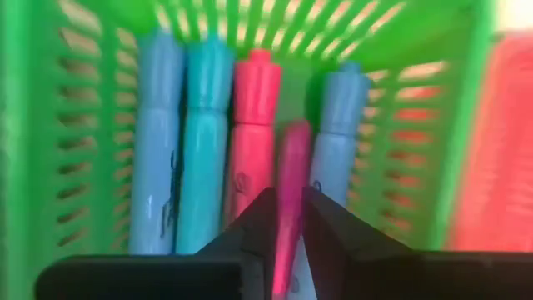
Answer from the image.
the green bin at x=34, y=125 L/R	left
the pink marker at x=292, y=162 distance to camera	11 cm
the green bin at x=34, y=125 height off gripper centerline, wrist view	up: 4 cm
